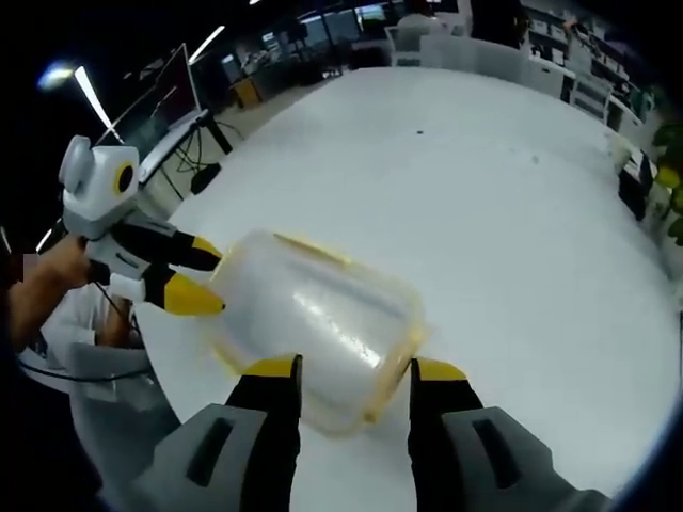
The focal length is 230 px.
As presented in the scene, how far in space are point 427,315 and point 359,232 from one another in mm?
120

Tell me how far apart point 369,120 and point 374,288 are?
0.375 metres

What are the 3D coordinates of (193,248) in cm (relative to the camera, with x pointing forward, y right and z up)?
(17.6, -14.8, 1.0)

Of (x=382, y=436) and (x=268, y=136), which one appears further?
(x=268, y=136)

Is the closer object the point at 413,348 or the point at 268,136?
the point at 413,348

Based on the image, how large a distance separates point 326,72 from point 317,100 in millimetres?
4330

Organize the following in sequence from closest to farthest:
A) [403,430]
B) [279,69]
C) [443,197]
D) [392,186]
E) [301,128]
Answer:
[403,430]
[443,197]
[392,186]
[301,128]
[279,69]

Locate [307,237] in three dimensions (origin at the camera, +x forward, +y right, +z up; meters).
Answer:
(0.271, -0.052, 0.026)

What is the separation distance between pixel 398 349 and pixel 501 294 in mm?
111

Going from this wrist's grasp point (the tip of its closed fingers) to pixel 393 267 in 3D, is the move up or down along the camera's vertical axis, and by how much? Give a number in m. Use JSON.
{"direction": "up", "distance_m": 0.047}

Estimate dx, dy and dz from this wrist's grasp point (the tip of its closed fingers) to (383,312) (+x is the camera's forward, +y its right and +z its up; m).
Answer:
(0.059, 0.017, 0.010)

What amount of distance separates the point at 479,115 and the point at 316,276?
0.454 meters

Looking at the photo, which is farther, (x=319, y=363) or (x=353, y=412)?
(x=319, y=363)

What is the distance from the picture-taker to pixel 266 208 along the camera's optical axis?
1.069 feet

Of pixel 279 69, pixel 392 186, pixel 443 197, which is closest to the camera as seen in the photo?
pixel 443 197

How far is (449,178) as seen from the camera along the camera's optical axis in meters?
0.267

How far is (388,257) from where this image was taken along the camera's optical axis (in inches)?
9.02

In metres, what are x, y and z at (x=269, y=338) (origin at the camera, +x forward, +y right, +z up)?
(0.198, -0.078, -0.077)

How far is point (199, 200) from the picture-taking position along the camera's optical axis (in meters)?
0.429

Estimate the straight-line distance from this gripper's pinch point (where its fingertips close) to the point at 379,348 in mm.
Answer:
47

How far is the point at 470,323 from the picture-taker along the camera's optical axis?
0.572 feet

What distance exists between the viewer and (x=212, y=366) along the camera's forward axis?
21.1cm

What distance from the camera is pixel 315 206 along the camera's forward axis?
29.7 cm

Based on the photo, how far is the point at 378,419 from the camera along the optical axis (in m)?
0.153

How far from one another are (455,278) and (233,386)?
0.846ft

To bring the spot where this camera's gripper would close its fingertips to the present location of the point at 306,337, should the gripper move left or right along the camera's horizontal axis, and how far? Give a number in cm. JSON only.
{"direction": "left", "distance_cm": 5.0}

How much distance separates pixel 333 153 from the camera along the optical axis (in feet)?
1.183
